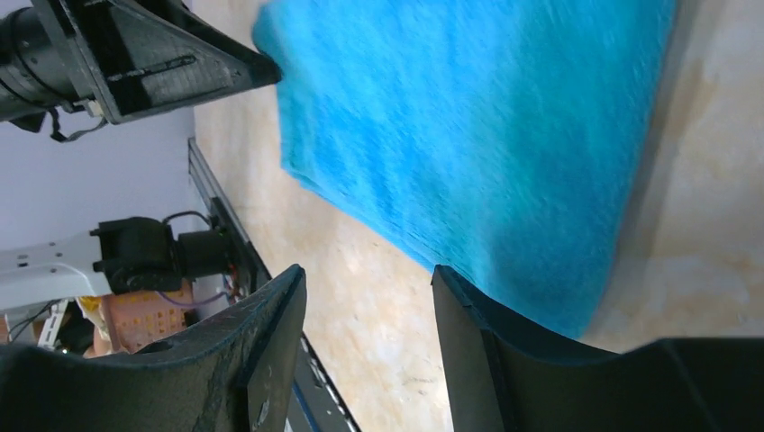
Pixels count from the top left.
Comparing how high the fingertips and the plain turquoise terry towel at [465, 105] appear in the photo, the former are lower.
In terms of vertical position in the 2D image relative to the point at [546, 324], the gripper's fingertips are further up.
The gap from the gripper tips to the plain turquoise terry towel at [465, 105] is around 7.6 centimetres.
